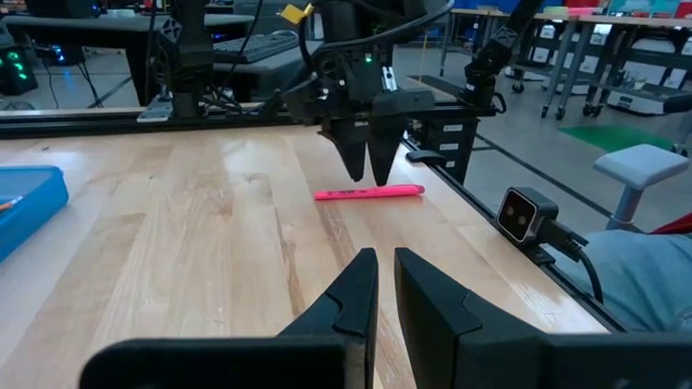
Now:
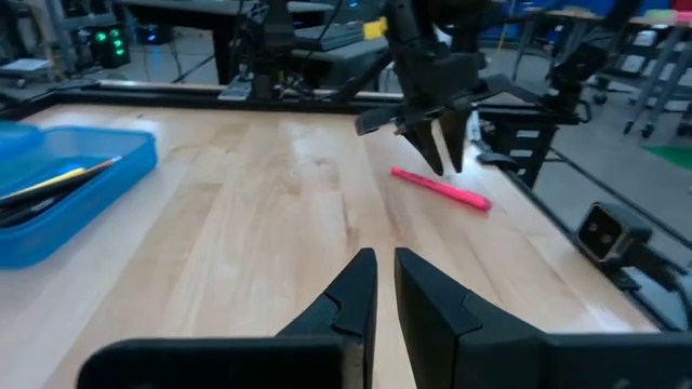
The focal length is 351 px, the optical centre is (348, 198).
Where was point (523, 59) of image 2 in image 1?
[447, 57]
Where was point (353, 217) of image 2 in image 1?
[287, 230]
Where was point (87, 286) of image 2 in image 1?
out of view
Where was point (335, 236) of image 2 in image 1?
[270, 252]
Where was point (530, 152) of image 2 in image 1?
[457, 145]
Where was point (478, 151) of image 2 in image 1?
[407, 149]
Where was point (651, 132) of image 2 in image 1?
[563, 114]
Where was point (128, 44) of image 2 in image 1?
[31, 67]
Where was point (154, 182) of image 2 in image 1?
[66, 220]
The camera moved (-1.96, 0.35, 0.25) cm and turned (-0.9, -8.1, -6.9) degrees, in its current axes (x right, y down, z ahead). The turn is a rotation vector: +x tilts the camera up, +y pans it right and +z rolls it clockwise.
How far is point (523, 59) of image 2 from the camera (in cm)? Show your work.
Same point in image 1: (447, 57)
Lens distortion: small
Without the rotation = (447, 57) rotated by (0.9, 8.1, 6.9) degrees = (522, 59)
Shift in x = 522 - 523 = -1 px, too small to triangulate
Depth by eye ≈ 511.1 cm
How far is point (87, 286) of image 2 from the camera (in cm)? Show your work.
Same point in image 1: out of view, so can't triangulate
Depth by eye ≈ 26.6 cm
